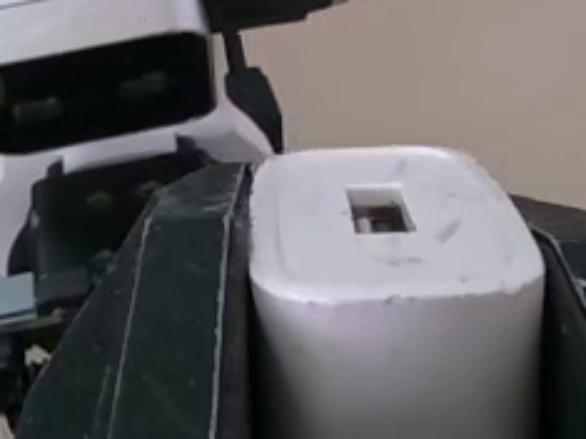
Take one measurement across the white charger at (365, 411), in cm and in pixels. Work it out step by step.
Real size ~ 2.0 cm
Edges: (264, 413), (536, 409)
Size in the image = sqrt((536 - 264)**2 + (413 - 409)**2) = 272 px
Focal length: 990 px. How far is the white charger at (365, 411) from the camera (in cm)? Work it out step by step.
Depth = focal length * real size / size in the image = 990 * 2.0 / 272 = 7.3 cm
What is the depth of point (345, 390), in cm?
7.0
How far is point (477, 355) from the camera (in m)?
0.07
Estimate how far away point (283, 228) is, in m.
0.08
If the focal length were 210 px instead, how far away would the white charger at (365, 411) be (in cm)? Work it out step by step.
Depth = focal length * real size / size in the image = 210 * 2.0 / 272 = 1.5 cm
